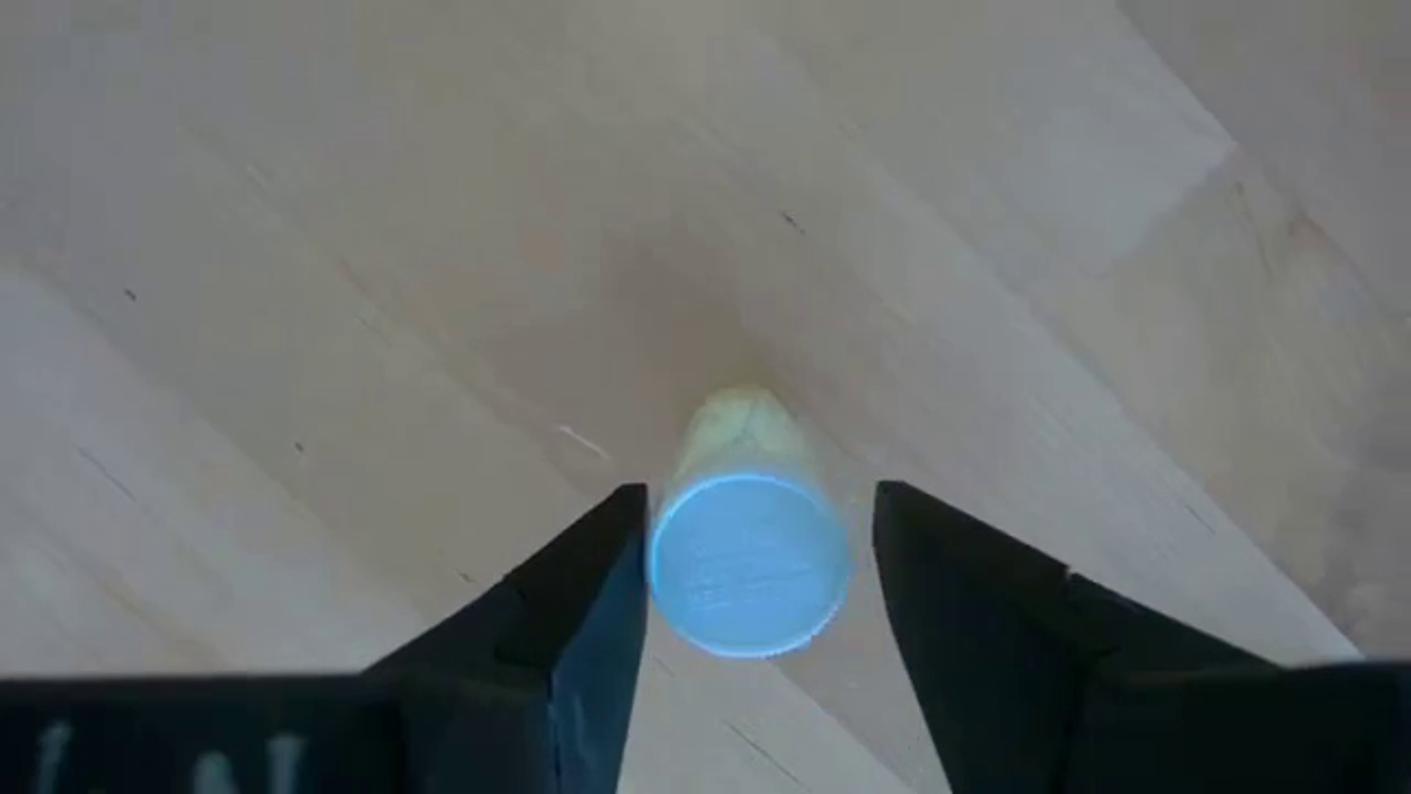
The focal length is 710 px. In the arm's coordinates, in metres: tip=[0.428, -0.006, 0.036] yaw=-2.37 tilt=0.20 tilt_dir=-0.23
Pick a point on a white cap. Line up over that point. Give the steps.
White cap: pixel (748, 559)
Going straight down, the gripper lands at: (774, 513)
Offset right in the image ~ -0.002 m
Offset up in the image ~ 0.001 m
Image right, in the arm's axes = (cos(yaw), sin(yaw)) = (cos(-2.37), sin(-2.37)) = (-0.717, -0.697)
Image up, in the arm's axes = (-sin(yaw), cos(yaw)) = (0.697, -0.717)
Move = offset right * image right + offset up * image up = -0.002 * (-0.717, -0.697) + 0.001 * (0.697, -0.717) = (0.002, 0.001) m
Goal = tip + move = (0.428, -0.006) + (0.002, 0.001) = (0.430, -0.005) m
Length of the move = sqrt(0.002**2 + 0.001**2) = 0.002 m
Lined up to begin with (within 0.02 m)? 0.002 < 0.02, so yes
